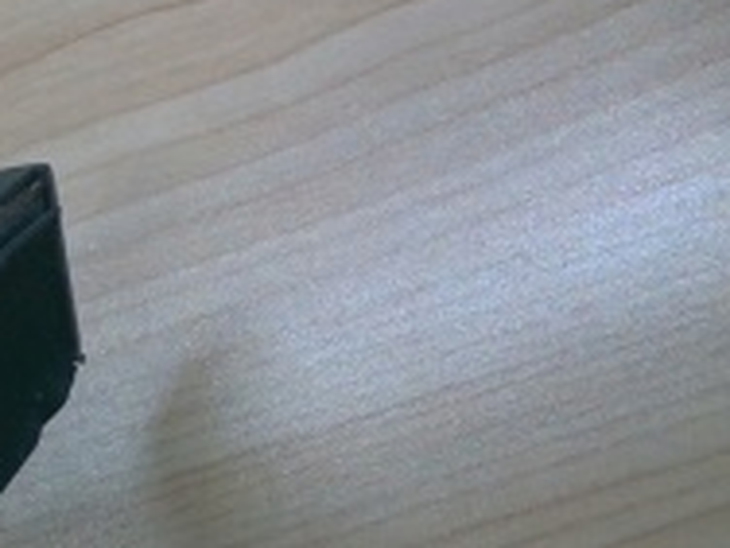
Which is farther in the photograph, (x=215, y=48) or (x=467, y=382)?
(x=215, y=48)

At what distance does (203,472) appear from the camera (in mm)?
110

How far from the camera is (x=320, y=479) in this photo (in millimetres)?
108

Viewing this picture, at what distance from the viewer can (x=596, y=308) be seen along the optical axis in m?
0.109

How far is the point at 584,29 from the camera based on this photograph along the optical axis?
12.2 centimetres

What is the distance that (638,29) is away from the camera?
4.76 inches

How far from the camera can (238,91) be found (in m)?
0.127

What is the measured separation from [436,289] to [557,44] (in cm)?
4.2

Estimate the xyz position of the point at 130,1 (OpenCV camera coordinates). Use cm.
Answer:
(-3.7, -4.3, 13.5)

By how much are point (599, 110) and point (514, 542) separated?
6.0 centimetres

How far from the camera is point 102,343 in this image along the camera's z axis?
0.384 feet

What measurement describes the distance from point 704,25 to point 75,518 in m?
0.110

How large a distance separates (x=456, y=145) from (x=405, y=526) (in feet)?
0.169

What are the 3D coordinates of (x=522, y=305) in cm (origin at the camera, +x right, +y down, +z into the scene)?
(2.1, 0.4, 11.1)

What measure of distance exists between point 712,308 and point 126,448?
0.254 feet

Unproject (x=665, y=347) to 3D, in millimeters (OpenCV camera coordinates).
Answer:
(39, 9, 106)

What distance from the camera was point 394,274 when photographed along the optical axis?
11.5cm

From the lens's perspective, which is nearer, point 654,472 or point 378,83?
point 654,472

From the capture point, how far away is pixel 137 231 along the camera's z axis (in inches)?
4.79

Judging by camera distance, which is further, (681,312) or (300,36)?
(300,36)
